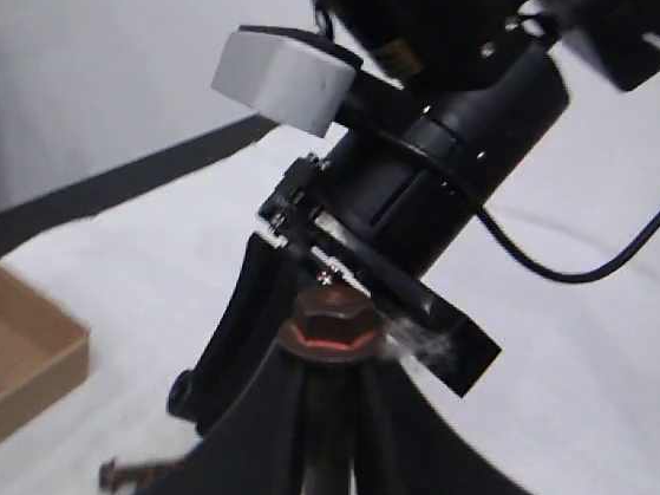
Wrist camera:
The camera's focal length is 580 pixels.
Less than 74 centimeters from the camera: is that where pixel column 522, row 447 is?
Yes
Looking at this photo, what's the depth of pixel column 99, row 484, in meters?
About 0.405 meters
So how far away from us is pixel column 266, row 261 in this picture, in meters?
About 0.235 meters
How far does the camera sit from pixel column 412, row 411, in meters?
About 0.088 meters
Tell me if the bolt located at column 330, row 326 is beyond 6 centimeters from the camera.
Yes
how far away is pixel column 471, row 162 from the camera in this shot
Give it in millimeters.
About 226 millimeters
